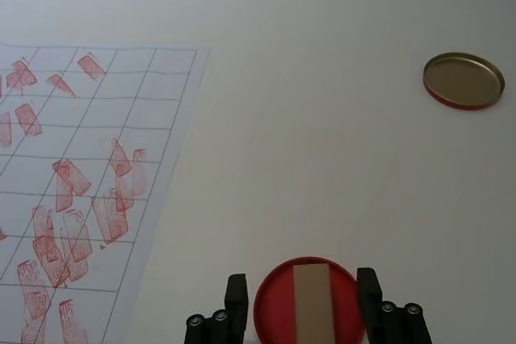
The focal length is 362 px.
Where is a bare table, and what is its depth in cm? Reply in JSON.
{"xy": [349, 155], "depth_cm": 26.9}
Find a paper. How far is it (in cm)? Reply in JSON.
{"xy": [102, 210], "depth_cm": 25.1}
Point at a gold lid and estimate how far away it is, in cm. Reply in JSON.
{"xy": [465, 81], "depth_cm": 29.7}
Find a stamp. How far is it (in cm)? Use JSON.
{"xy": [313, 312], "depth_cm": 19.1}
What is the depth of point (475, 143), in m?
0.27
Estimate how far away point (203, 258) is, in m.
0.23
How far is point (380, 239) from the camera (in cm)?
23.4
